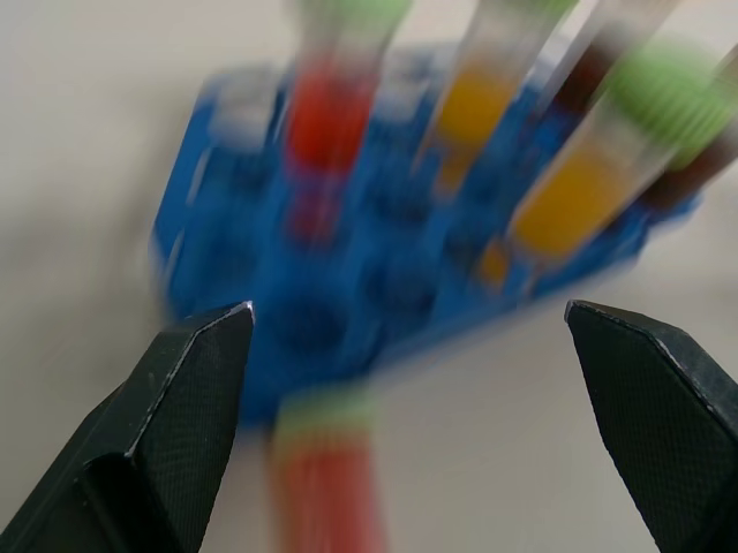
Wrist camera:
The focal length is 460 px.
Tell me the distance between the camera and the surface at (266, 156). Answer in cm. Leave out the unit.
19.3
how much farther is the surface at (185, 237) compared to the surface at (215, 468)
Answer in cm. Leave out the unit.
9.2
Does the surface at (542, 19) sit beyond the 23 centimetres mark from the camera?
No
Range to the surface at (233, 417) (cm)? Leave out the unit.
8.5
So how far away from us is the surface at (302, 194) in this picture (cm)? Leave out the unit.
18.6
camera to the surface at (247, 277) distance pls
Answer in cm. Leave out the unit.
16.4
